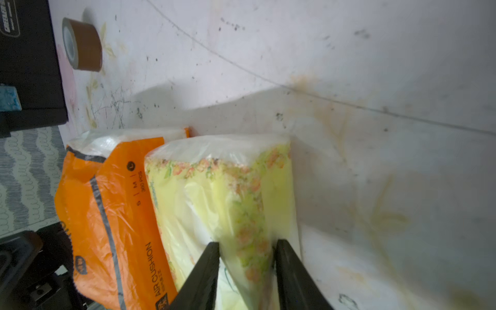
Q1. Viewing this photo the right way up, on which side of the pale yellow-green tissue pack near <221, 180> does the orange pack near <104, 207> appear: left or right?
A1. left

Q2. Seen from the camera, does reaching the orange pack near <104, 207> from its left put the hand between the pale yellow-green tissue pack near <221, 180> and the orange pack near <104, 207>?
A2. no

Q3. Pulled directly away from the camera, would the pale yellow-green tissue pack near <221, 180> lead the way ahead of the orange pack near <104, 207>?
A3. no

